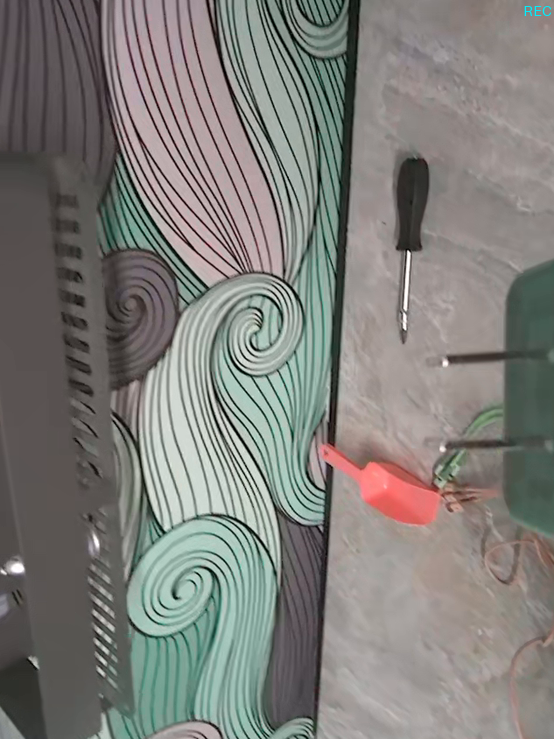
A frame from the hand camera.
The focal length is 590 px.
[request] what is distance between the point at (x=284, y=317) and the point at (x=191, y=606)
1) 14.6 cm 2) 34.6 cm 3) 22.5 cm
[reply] 2) 34.6 cm
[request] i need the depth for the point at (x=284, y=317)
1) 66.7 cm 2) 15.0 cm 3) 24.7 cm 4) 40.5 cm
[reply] 1) 66.7 cm
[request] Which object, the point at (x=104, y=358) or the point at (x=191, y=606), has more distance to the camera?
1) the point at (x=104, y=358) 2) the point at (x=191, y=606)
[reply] 2) the point at (x=191, y=606)
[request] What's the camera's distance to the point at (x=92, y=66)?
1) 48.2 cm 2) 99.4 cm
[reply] 1) 48.2 cm
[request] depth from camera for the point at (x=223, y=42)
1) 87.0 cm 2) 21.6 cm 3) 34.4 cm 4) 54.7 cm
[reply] 4) 54.7 cm
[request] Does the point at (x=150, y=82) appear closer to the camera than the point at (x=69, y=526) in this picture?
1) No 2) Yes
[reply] 1) No
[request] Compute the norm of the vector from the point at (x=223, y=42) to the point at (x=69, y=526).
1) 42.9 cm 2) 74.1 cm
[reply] 1) 42.9 cm
